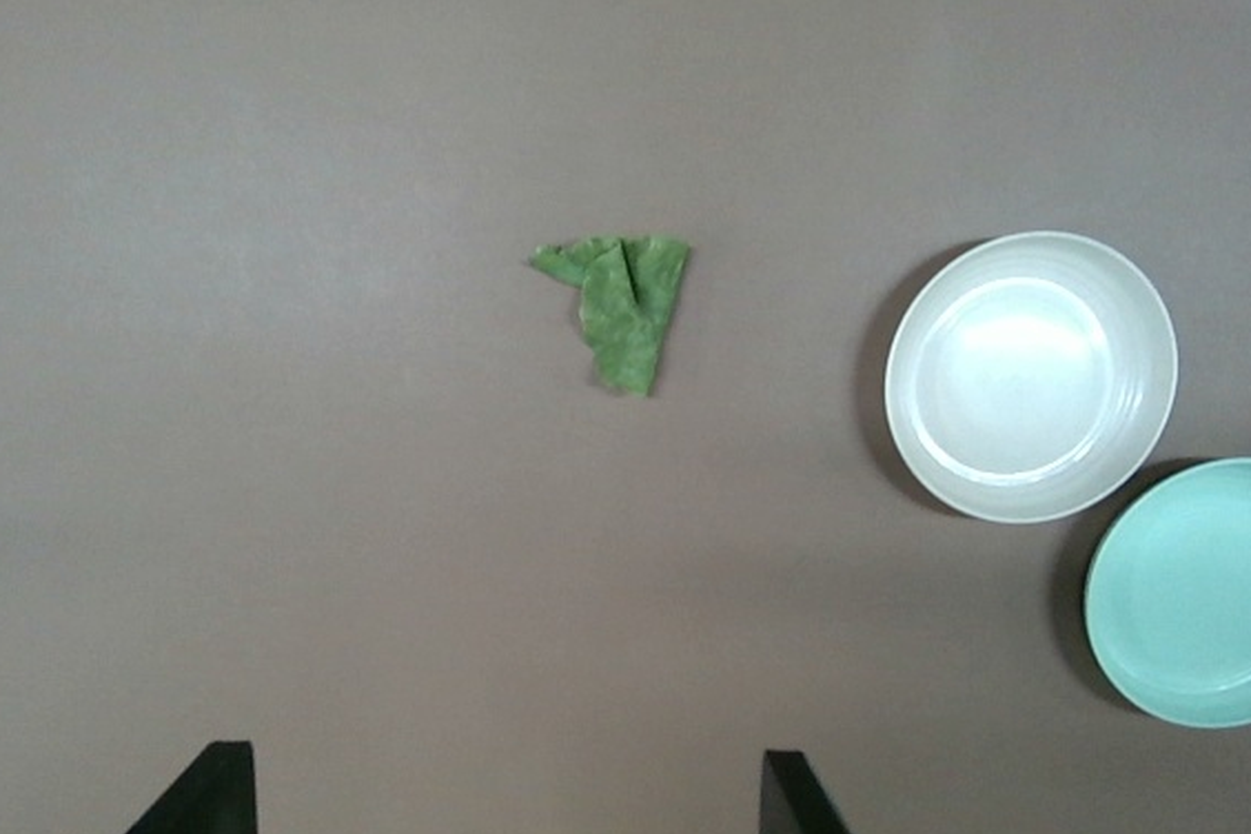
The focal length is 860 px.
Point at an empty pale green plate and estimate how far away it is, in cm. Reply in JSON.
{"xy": [1183, 591], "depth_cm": 61.9}
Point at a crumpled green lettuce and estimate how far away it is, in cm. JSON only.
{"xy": [622, 304], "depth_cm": 59.3}
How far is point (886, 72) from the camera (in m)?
0.574
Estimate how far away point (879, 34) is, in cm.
57.1
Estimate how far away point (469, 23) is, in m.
0.574
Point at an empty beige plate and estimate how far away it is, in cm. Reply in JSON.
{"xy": [1030, 375], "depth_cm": 59.7}
